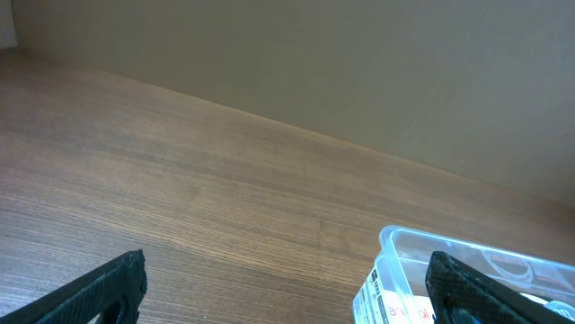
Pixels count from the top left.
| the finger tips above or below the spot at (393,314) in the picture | Above. |
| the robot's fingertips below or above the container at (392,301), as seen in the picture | Above. |
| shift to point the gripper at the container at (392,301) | 80mm right; 120mm down. |
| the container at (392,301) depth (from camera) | 221mm. |
